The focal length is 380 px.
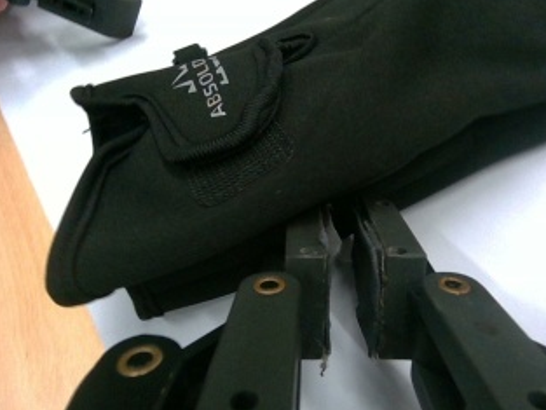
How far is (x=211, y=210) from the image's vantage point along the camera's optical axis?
0.089 metres

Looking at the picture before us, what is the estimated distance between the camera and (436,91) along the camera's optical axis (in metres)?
0.095

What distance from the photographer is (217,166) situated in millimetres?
93

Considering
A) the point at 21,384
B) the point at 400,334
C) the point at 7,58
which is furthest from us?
the point at 7,58

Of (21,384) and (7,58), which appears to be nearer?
(21,384)

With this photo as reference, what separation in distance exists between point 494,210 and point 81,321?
0.426 ft

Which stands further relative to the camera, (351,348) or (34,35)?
(34,35)

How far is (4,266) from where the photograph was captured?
140mm

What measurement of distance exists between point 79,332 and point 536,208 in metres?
0.138

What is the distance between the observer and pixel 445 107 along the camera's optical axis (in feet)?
0.307

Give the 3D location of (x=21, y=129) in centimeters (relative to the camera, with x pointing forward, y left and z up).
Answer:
(17.8, 11.1, 3.3)

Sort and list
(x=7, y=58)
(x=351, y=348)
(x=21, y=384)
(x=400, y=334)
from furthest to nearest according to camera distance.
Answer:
(x=7, y=58), (x=21, y=384), (x=351, y=348), (x=400, y=334)

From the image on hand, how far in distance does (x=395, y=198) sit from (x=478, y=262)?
3.2cm

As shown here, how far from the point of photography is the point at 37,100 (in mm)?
186

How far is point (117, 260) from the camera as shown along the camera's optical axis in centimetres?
9.0

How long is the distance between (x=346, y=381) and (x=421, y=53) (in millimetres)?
86

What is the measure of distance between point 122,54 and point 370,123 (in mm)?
149

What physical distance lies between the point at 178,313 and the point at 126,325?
0.015m

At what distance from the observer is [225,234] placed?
0.089 m

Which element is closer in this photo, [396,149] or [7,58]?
[396,149]

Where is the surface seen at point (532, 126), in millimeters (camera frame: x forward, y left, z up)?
(103, -75, 23)

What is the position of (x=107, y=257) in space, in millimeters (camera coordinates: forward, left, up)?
(90, 38, -12)

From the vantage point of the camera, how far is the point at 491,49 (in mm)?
100
